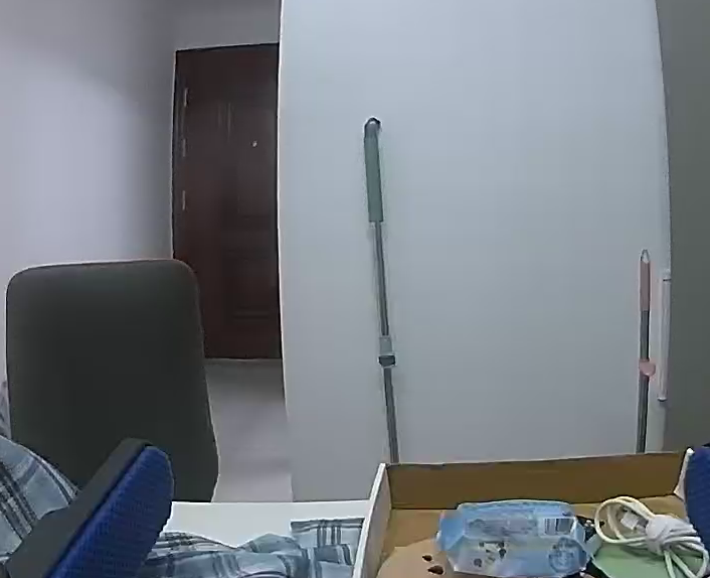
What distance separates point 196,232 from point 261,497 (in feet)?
8.000

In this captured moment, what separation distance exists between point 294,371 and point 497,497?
3.591ft

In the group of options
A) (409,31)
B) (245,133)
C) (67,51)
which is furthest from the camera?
(245,133)

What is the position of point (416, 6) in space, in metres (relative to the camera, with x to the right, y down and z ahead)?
(0.140, -0.696, 1.412)

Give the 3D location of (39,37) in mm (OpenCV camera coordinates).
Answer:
(-1461, -1099, 2375)

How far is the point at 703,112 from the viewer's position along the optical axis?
116.3 cm

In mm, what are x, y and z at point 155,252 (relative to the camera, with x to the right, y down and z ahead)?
(-1325, -232, 3944)

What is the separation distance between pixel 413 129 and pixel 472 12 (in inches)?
13.22

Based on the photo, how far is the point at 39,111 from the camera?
2.472 metres

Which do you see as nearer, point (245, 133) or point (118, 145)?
point (118, 145)

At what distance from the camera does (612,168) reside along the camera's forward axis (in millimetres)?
1413

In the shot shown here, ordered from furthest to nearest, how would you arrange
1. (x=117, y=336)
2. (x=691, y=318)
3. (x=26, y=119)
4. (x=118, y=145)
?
(x=118, y=145), (x=26, y=119), (x=691, y=318), (x=117, y=336)

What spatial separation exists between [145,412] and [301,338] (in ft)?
1.659

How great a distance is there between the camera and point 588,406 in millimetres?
1475

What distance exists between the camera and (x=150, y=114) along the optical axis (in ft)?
12.385

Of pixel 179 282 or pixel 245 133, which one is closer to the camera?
pixel 179 282

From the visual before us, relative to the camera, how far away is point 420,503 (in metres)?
0.460

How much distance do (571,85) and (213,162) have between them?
3192mm

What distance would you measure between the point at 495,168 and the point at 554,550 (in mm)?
1243

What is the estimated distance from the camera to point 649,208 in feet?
4.646

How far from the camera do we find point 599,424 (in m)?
1.477

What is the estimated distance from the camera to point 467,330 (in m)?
1.476
